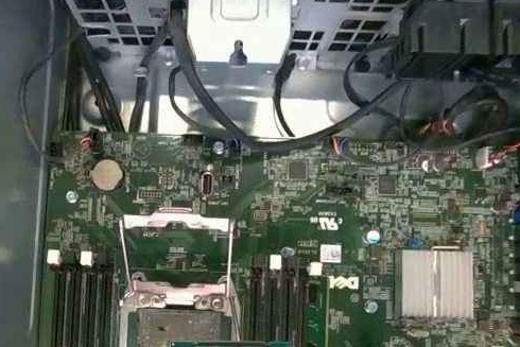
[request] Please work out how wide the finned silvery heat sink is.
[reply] 0.046 m
